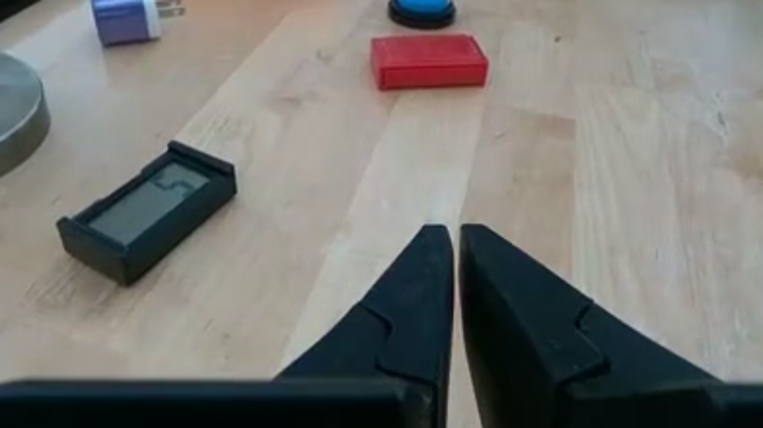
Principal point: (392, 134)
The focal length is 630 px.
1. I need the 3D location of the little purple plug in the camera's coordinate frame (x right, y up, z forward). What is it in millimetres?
(-151, 69, 357)
